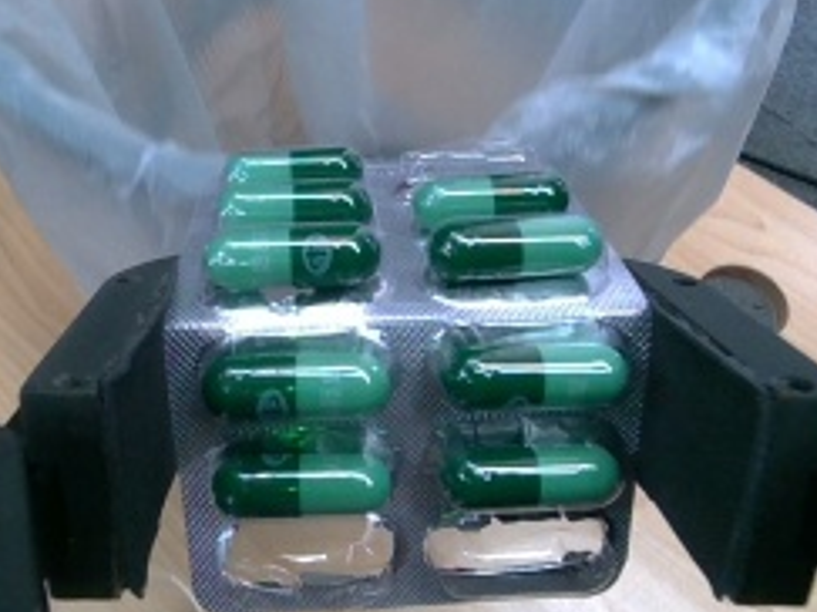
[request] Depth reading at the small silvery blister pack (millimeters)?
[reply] About 84 millimeters from the camera.
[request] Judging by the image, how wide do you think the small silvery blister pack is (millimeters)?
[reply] About 56 millimeters.
